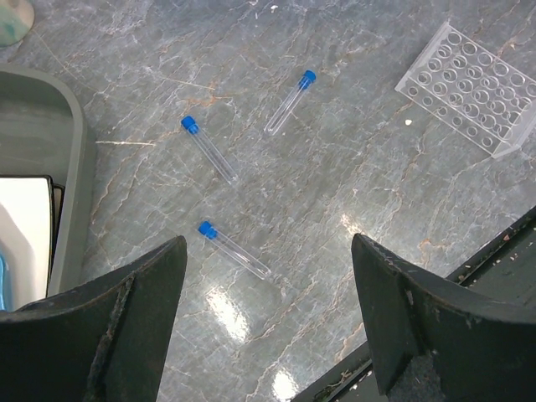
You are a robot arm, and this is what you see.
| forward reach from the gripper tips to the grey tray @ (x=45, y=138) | 194 mm |
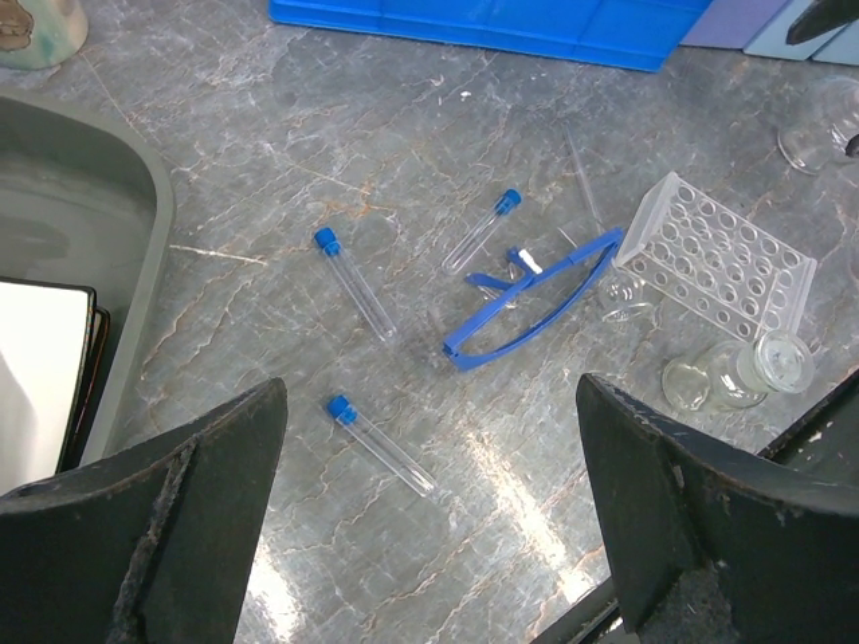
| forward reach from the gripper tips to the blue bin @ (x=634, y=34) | 363 mm |
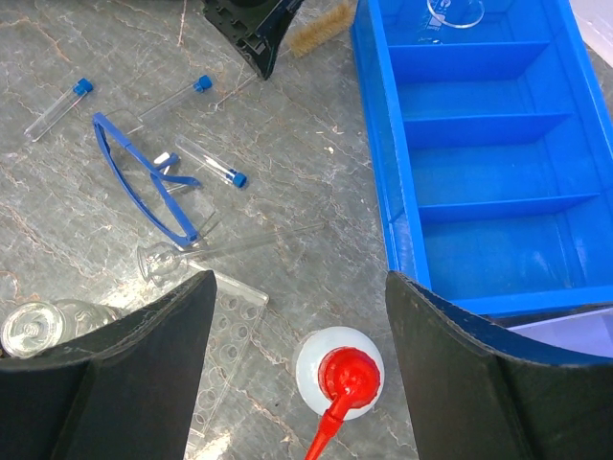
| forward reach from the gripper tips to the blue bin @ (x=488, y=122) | 225 mm |
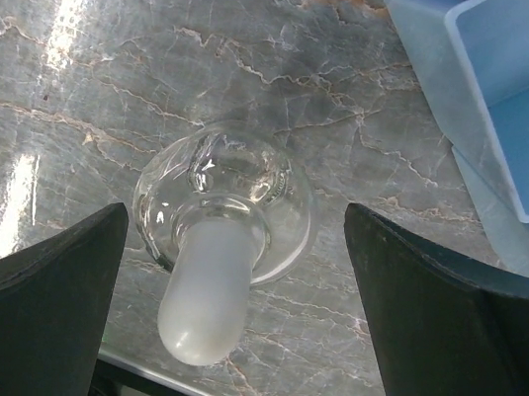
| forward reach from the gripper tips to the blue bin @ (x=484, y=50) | 59 mm |
